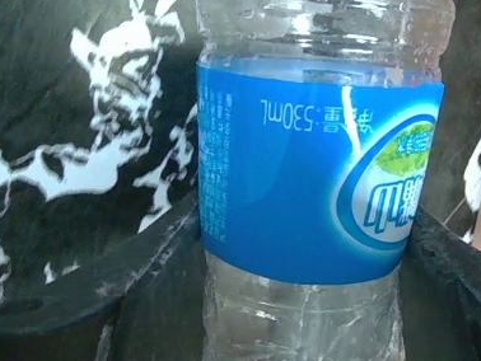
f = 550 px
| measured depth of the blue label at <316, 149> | 9.8 cm |
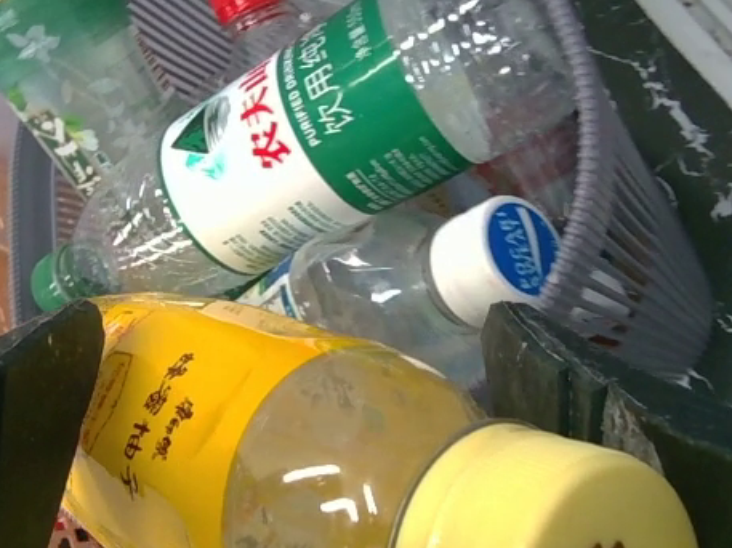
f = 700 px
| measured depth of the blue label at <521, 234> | 17.7 cm |
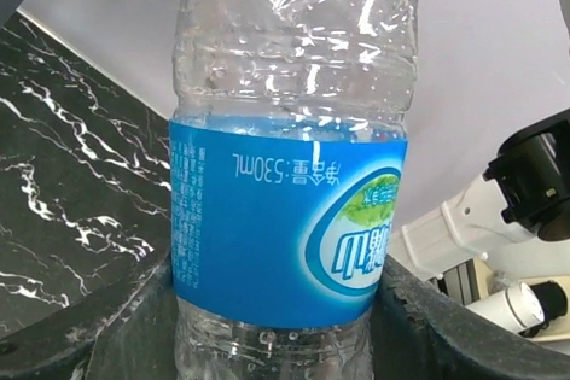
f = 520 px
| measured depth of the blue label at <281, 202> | 10.1 cm |
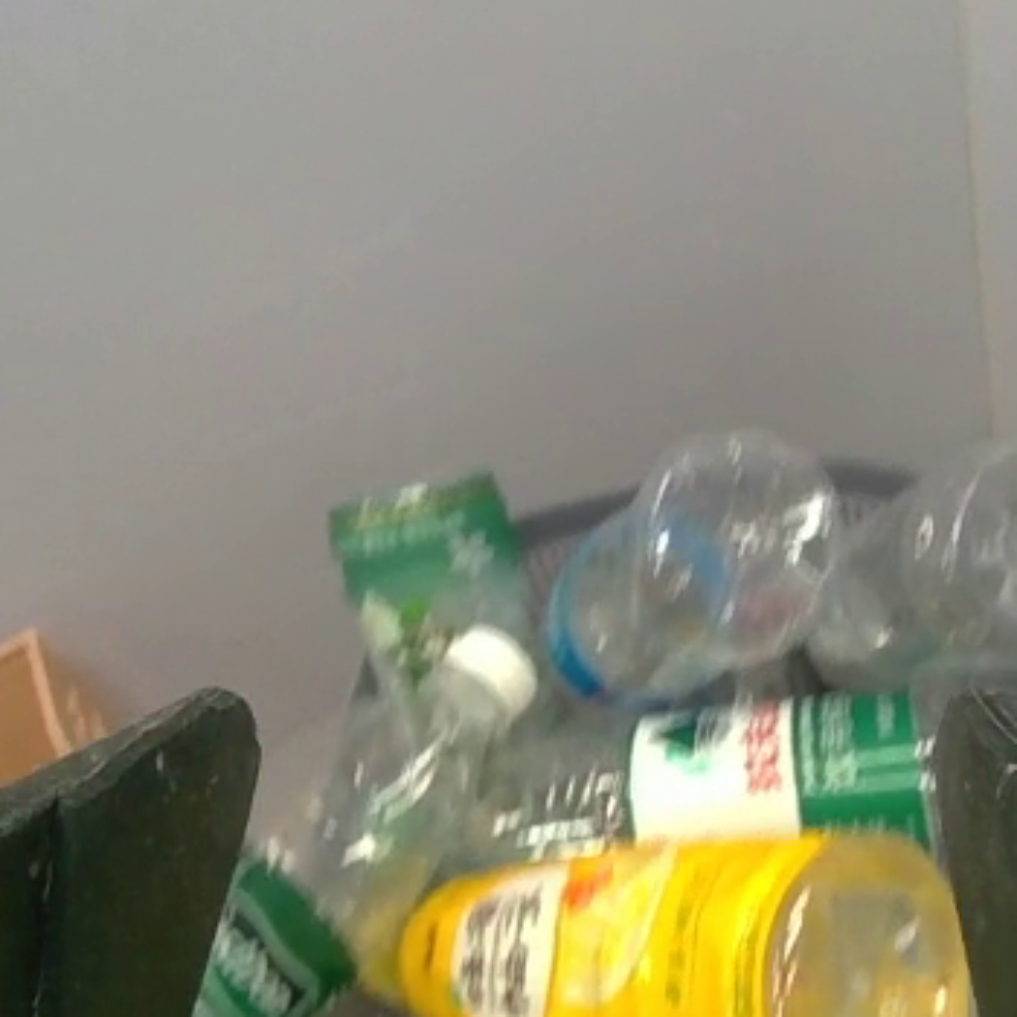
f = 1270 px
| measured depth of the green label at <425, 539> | 44.3 cm |
